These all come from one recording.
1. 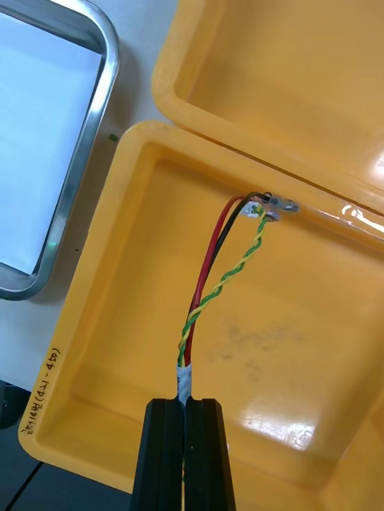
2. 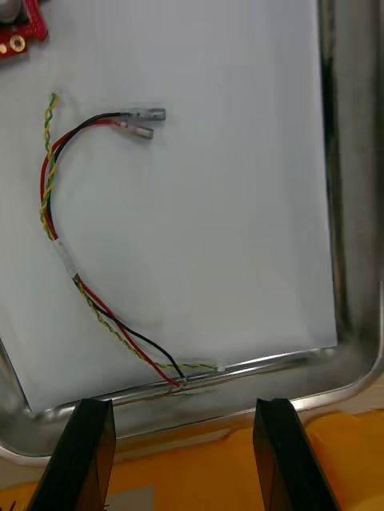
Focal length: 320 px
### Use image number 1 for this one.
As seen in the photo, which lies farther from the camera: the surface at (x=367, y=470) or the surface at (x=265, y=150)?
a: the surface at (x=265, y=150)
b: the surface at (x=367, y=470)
b

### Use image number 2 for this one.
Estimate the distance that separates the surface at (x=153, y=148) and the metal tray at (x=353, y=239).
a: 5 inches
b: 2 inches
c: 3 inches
a

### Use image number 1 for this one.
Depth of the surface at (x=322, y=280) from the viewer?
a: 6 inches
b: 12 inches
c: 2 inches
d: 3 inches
b

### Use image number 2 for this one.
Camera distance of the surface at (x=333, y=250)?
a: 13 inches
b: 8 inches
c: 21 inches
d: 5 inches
b

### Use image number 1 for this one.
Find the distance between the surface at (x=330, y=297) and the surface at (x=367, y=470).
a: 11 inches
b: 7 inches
b

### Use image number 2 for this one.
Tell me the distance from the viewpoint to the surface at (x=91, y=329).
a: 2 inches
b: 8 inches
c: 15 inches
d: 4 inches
b

